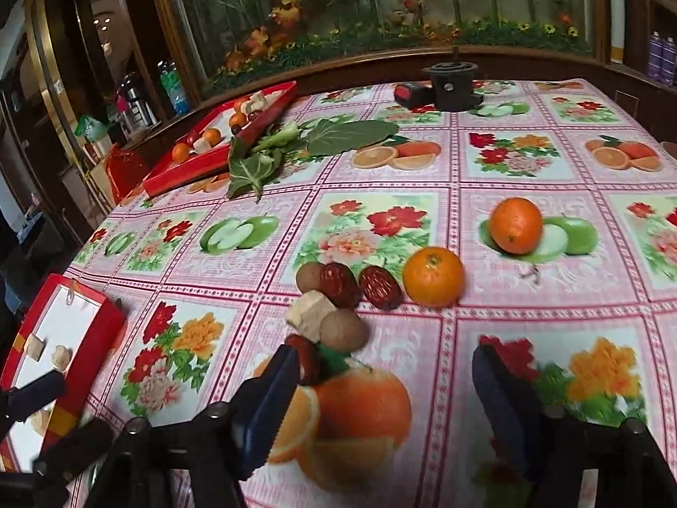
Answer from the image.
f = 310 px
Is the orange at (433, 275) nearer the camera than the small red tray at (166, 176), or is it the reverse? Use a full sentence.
Between the orange at (433, 275) and the small red tray at (166, 176), the one more in the foreground is the orange.
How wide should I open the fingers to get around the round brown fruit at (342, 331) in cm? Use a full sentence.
From the image, the width of the round brown fruit at (342, 331) is estimated at 2.4 cm.
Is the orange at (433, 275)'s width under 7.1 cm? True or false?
True
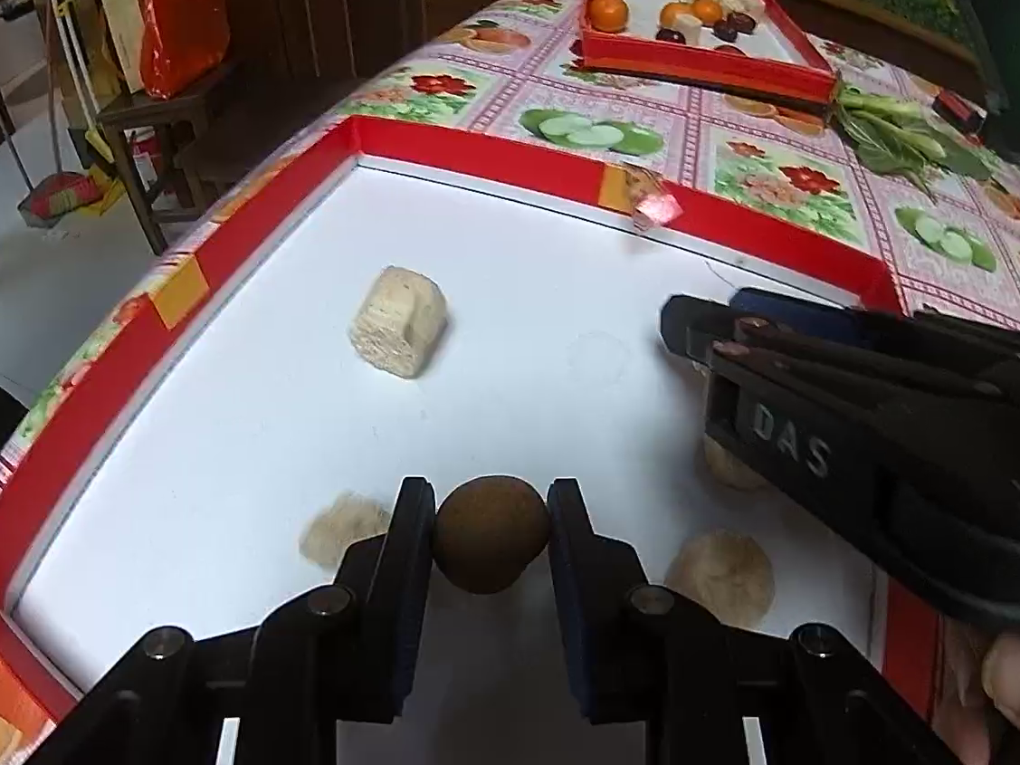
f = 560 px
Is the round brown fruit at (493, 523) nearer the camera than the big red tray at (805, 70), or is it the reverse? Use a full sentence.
Between the round brown fruit at (493, 523) and the big red tray at (805, 70), the one more in the foreground is the round brown fruit.
